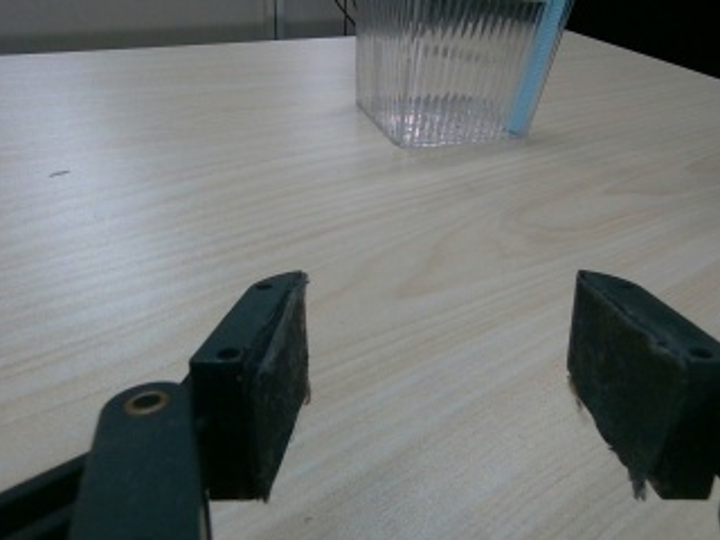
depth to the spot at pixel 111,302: 7.0 inches
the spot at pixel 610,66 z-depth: 20.6 inches
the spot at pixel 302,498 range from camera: 5.0 inches
